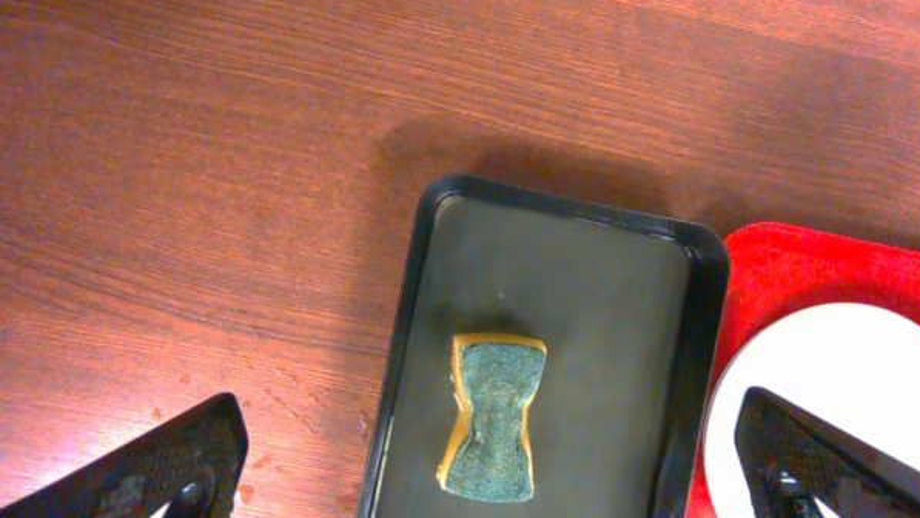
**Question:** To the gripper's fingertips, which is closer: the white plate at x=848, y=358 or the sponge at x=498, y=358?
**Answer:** The sponge.

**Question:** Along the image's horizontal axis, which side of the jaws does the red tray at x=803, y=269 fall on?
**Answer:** Right.

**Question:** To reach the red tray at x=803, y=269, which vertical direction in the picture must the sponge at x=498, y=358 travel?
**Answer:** Up.

